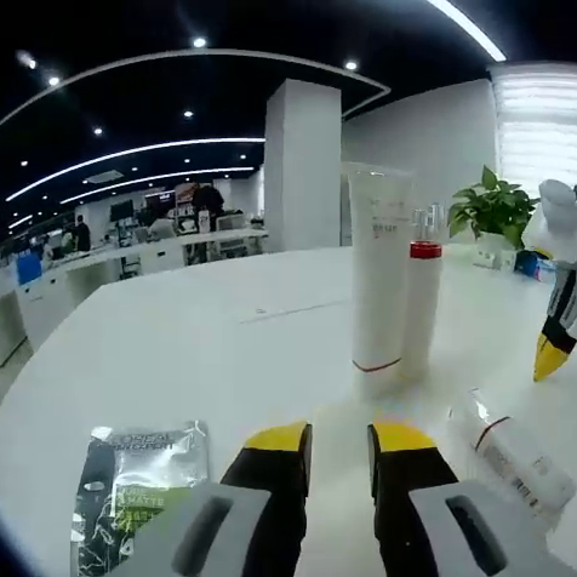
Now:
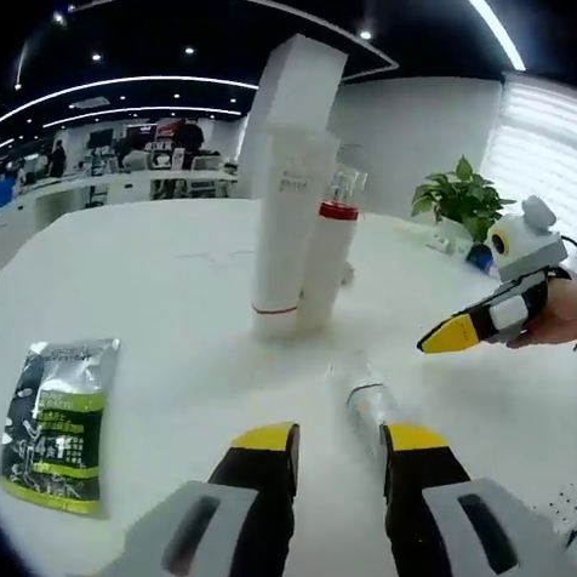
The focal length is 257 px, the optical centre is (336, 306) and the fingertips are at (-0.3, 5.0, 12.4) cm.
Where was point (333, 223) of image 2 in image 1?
[422, 263]
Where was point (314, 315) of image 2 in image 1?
[413, 362]
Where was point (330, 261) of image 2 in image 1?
[424, 303]
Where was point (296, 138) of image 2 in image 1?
[373, 180]
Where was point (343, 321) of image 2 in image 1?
[439, 362]
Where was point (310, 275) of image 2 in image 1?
[409, 321]
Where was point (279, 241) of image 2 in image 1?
[379, 292]
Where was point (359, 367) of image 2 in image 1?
[479, 406]
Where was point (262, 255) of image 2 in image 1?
[361, 308]
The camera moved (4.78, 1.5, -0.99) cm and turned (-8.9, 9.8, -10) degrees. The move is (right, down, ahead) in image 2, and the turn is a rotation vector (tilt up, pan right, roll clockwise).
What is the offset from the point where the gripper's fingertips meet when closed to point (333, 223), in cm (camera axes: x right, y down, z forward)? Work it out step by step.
Match in image 1: (422, 263)
Lens distortion: too large to triangulate
Estimated depth ≈ 21.6 cm
Right of the camera ≈ -0.2 cm
Down from the camera ≈ -7.2 cm
From the fingertips = (right, down, depth) − fingertips = (-0.2, -7.2, 21.6) − (-0.3, 5.0, 12.4) = (0.1, -12.2, 9.2) cm
Between the fingers? no
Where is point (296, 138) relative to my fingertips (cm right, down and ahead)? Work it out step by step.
Match in image 1: (373, 180)
Lens distortion: too large to triangulate
Estimated depth ≈ 15.6 cm
Right of the camera ≈ -2.9 cm
Down from the camera ≈ -12.2 cm
From the fingertips = (right, down, depth) − fingertips = (-2.9, -12.2, 15.6) − (-0.3, 5.0, 12.4) = (-2.6, -17.2, 3.2) cm
Between the fingers? no
